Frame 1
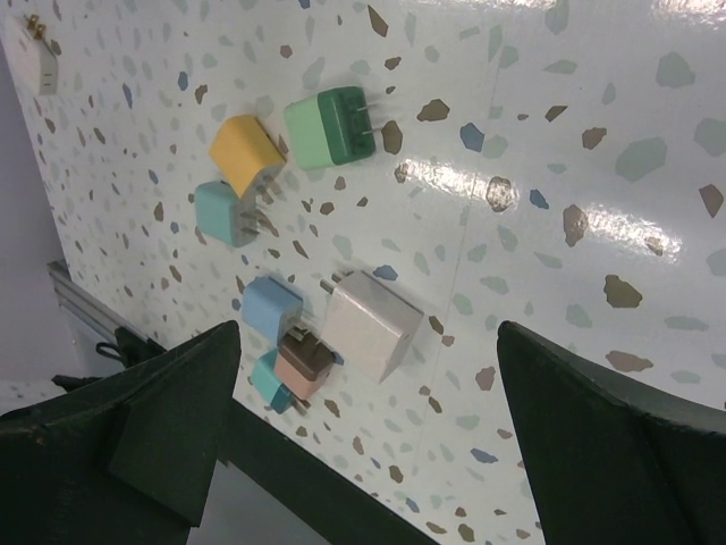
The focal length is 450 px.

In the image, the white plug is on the left.
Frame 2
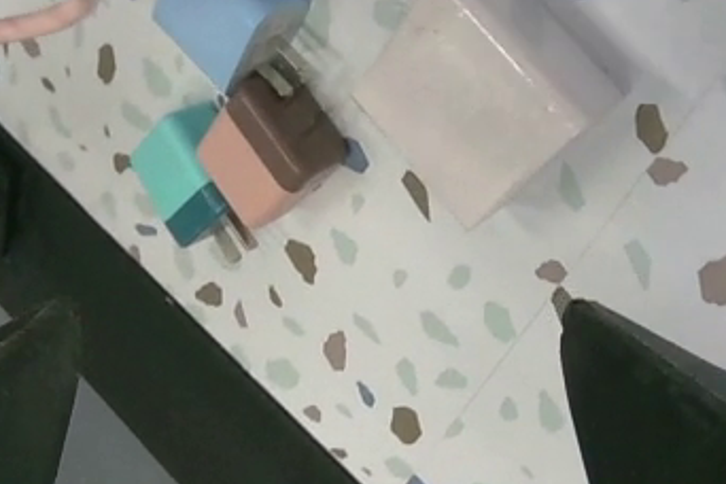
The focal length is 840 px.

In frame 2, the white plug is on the right.
